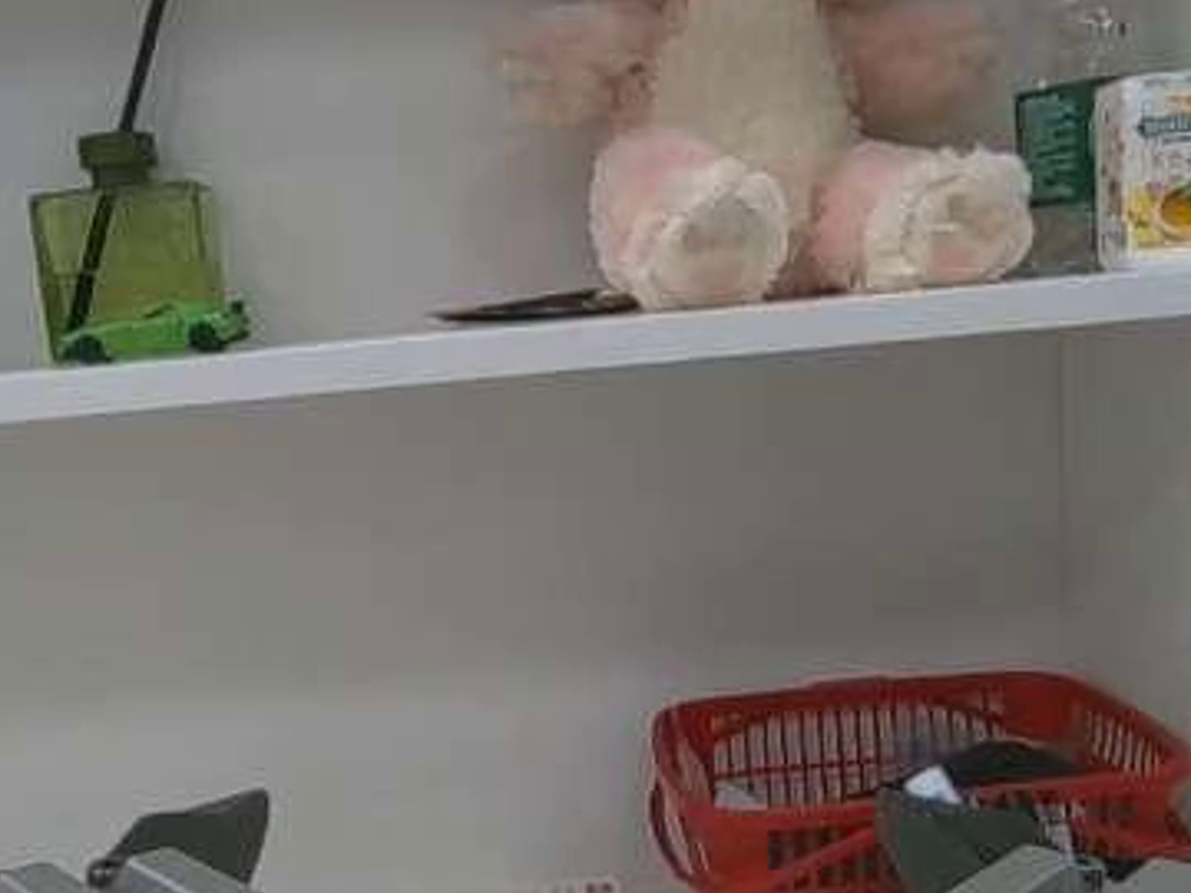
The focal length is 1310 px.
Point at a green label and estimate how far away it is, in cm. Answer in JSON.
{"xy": [1057, 153], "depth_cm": 58.7}
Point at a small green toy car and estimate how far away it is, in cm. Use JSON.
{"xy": [167, 332], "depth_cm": 55.9}
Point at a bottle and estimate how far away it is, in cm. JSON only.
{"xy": [1080, 28], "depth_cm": 57.6}
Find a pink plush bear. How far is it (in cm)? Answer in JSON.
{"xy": [742, 54], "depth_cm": 59.7}
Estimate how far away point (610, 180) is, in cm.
55.7
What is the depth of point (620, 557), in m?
0.75
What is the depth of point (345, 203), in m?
0.72
